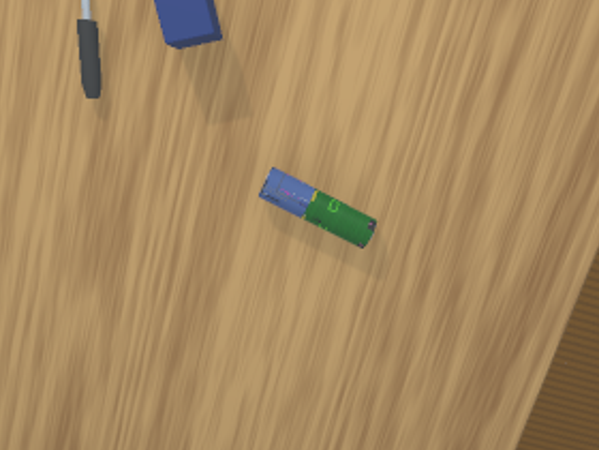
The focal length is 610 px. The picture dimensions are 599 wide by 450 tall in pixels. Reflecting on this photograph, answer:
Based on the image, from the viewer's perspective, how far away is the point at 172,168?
351 millimetres

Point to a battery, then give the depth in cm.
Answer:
(317,208), 33.3 cm

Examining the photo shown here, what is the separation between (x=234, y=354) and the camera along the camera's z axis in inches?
14.55

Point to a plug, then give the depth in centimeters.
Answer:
(88, 48), 33.3 centimeters

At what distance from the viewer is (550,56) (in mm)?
332

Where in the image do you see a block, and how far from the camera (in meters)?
[187, 13], 0.309 meters

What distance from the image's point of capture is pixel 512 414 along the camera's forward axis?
1.213 feet

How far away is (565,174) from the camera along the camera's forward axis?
34.3 cm
